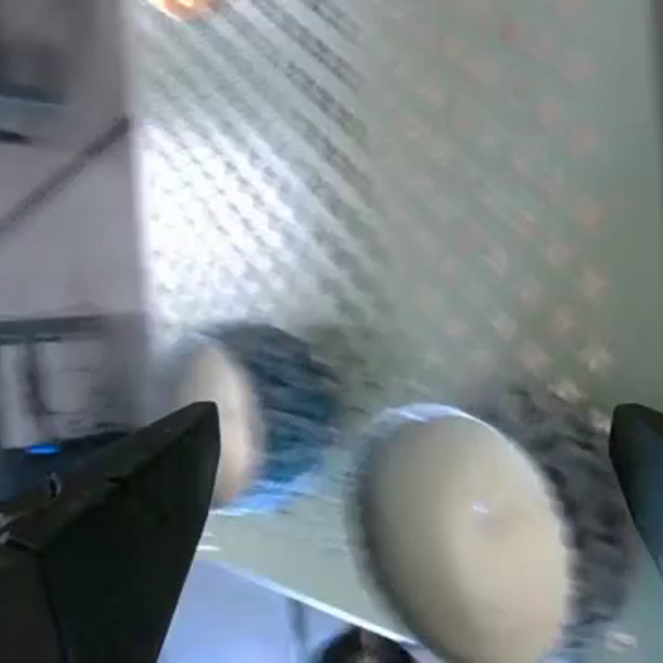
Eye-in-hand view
> The candle at 463,536 within 1.4cm of the fingers' ends?
No.
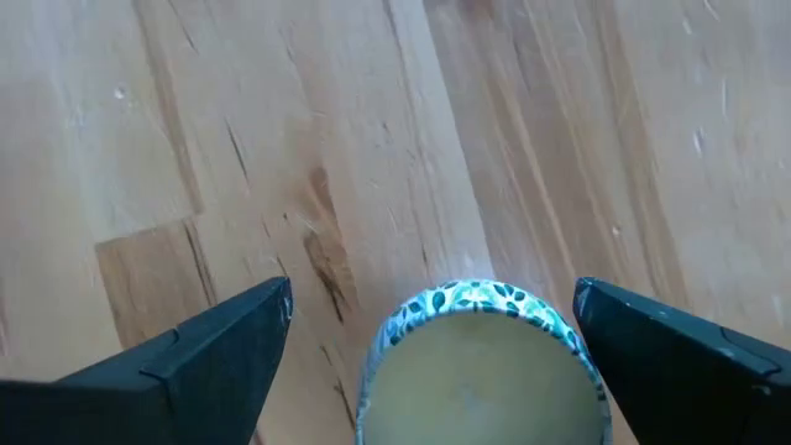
> The blue-patterned tin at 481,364 within 1cm of the fingers' ends?
No.
